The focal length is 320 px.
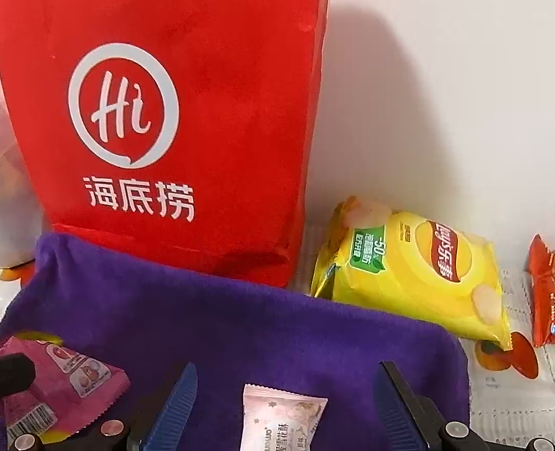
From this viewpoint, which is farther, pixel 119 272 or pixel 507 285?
pixel 507 285

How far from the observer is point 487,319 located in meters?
0.22

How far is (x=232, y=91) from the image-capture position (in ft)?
0.50

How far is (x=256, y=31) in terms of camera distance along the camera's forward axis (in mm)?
129

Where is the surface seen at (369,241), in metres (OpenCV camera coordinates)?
(0.072, 0.011, 0.245)

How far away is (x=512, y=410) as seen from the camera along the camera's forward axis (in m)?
0.18

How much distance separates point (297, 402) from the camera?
17.3 centimetres

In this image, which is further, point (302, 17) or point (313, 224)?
point (313, 224)

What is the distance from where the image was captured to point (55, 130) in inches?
7.19

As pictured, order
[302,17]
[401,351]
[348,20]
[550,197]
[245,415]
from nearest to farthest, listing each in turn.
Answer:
1. [302,17]
2. [245,415]
3. [401,351]
4. [348,20]
5. [550,197]

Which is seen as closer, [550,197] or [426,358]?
[426,358]

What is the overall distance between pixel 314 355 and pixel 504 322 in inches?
6.96

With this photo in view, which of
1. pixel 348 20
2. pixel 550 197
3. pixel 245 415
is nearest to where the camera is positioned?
pixel 245 415

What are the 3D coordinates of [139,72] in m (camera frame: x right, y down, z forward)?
(-0.075, -0.088, 0.152)

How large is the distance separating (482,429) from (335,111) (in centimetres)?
28.9

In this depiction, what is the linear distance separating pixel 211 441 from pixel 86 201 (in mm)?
198

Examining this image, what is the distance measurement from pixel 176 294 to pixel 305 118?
0.15 meters

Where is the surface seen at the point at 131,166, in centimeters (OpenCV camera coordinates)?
(-9.5, -4.2, 19.3)

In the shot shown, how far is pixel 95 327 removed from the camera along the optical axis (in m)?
0.21

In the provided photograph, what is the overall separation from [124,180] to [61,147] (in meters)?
0.06

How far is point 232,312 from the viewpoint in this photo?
219 millimetres

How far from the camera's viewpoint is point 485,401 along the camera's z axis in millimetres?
185

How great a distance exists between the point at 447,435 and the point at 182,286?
0.652 ft
